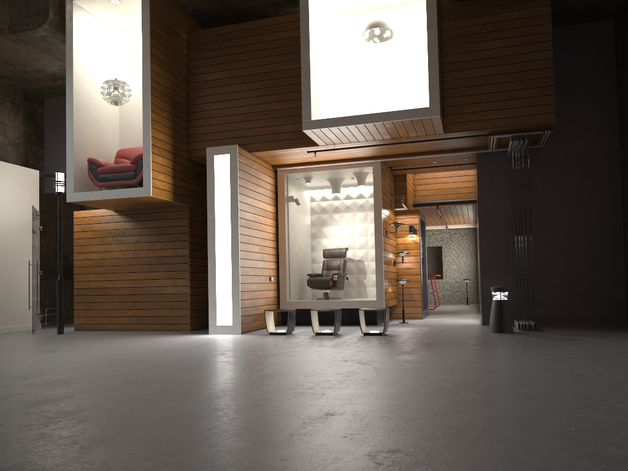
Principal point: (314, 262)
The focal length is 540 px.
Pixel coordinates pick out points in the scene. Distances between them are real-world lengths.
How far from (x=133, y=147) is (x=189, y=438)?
314 inches

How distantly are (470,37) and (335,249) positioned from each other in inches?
191

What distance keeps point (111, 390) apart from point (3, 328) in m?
7.27

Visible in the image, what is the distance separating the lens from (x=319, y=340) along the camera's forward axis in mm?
7493

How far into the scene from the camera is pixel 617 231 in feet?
29.3

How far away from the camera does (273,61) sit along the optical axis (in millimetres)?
9251

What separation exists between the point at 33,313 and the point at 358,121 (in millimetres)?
6687

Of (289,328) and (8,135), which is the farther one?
(8,135)

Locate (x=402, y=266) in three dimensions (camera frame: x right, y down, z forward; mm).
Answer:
(1862, 81, 11491)

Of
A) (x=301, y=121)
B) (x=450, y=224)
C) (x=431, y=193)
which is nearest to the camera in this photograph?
(x=301, y=121)

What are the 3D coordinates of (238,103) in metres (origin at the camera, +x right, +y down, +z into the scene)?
(-1.30, -2.76, 9.42)

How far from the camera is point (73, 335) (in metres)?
9.32

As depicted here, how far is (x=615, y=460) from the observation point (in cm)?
230

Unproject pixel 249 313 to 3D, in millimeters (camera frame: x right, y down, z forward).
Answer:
(-1083, 854, 9091)

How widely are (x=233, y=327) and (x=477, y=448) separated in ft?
21.6

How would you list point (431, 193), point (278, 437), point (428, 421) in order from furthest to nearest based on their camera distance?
point (431, 193), point (428, 421), point (278, 437)

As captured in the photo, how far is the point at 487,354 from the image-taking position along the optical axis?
5684 millimetres

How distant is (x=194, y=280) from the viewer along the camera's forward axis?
972cm

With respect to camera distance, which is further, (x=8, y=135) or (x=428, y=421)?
(x=8, y=135)

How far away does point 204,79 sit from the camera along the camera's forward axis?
9.62m

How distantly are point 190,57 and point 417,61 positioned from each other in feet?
13.2

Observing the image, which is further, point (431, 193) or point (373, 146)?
point (431, 193)

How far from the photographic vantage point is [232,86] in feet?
31.0
